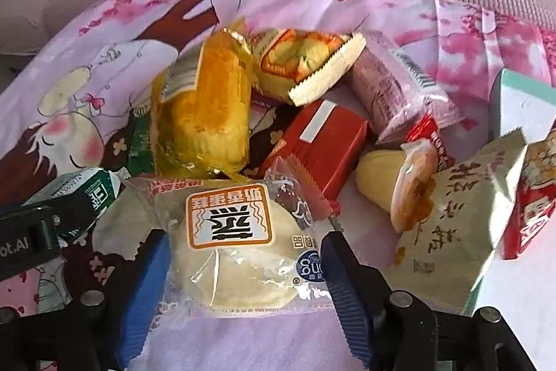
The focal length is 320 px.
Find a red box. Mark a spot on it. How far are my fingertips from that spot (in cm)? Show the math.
Where the fingertips would meet: at (245, 239), depth ≈ 12.9 cm
Red box: at (325, 134), depth ≈ 17.7 cm
Forward = object depth - fingertip depth = 17.7 - 12.9 = 4.8 cm
Right of the fingertips ≈ 4.5 cm
Down from the fingertips ≈ -4.6 cm
Distance = √(forward² + right² + down²) = √(4.8² + 4.5² + (-4.6)²) = 8.0 cm
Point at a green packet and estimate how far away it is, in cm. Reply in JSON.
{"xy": [99, 184], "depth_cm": 16.6}
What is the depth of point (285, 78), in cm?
18.1
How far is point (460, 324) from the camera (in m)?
0.064
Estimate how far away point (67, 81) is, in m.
0.292
